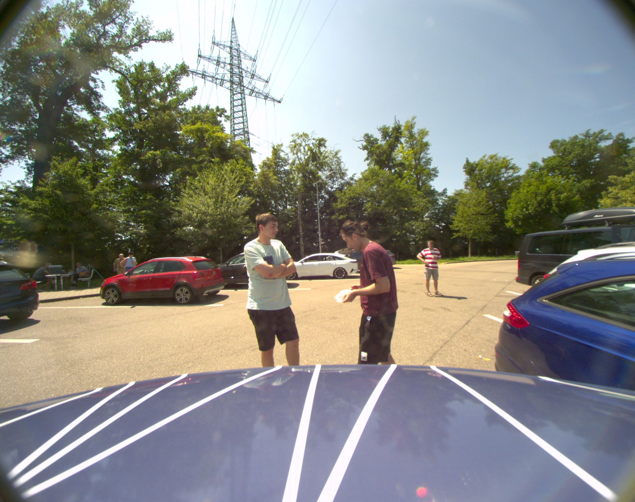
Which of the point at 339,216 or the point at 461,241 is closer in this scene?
the point at 339,216

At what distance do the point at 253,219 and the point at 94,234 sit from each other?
513 inches

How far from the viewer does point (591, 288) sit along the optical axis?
1474mm

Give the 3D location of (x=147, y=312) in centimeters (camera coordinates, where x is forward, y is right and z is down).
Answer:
(670, -514, 177)

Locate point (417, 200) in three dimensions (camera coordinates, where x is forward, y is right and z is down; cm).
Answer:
(2898, 1281, -689)

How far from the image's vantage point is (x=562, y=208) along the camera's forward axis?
2362 cm

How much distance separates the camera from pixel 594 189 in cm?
4555

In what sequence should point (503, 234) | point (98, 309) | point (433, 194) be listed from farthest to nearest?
point (503, 234) → point (433, 194) → point (98, 309)

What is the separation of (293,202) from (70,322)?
2528 centimetres

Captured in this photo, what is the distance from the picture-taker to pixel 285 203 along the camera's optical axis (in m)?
28.4

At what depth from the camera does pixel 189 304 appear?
268 inches

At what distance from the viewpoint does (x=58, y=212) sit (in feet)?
36.7

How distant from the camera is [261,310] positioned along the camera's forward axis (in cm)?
212

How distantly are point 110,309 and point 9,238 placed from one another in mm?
17824

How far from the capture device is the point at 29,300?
5.42 meters

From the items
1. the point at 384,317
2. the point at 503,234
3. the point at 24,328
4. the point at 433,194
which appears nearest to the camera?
the point at 384,317

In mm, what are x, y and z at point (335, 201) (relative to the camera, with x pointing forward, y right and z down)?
(29832, 2174, -6954)

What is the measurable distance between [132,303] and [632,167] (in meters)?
27.8

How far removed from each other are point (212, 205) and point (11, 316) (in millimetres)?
12907

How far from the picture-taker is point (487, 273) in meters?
13.6

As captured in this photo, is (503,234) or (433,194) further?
(503,234)

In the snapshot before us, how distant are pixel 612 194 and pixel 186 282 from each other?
2480 centimetres

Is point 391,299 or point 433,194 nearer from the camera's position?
point 391,299
